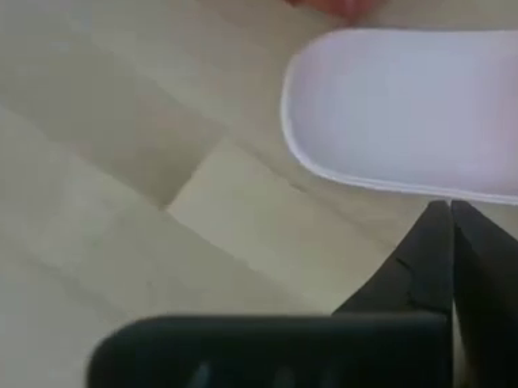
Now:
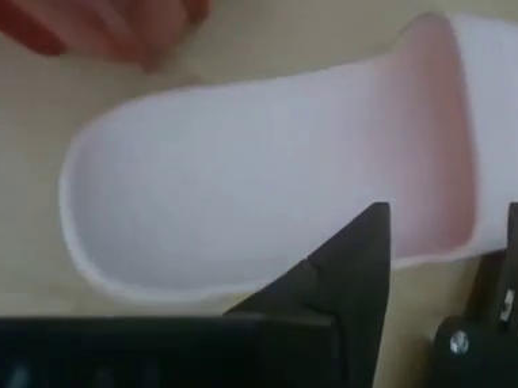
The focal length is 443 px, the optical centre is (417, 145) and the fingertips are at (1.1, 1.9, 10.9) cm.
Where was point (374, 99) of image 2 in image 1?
out of view
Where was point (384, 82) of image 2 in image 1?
out of view
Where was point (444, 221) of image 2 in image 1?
out of view
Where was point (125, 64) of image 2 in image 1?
[338, 18]
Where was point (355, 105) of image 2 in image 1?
[502, 68]
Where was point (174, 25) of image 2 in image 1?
out of view
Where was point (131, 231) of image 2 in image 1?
[323, 124]
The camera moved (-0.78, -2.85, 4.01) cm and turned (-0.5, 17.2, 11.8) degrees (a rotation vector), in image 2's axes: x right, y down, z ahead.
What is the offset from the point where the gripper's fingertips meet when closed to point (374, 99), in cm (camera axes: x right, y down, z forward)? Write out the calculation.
In image 1: out of view, so can't triangulate
Depth ≈ 20.6 cm
Right of the camera = (x − centre x) × depth / focal length = (374 − 417) × 20.6 / 443 = -2.0 cm
Down from the camera = (y − centre y) × depth / focal length = (99 − 145) × 20.6 / 443 = -2.1 cm
Offset = (right, down, depth) − fingertips = (-2.0, -2.1, 20.6) − (1.1, 1.9, 10.9) = (-3.1, -4.0, 9.7) cm
Would closing now pinch that exact spot? no
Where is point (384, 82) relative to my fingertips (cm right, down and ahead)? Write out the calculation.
In image 1: out of view, so can't triangulate
Depth ≈ 20.7 cm
Right of the camera = (x − centre x) × depth / focal length = (384 − 417) × 20.7 / 443 = -1.5 cm
Down from the camera = (y − centre y) × depth / focal length = (82 − 145) × 20.7 / 443 = -2.9 cm
Offset = (right, down, depth) − fingertips = (-1.5, -2.9, 20.7) − (1.1, 1.9, 10.9) = (-2.6, -4.8, 9.8) cm
Would closing now pinch that exact spot? no
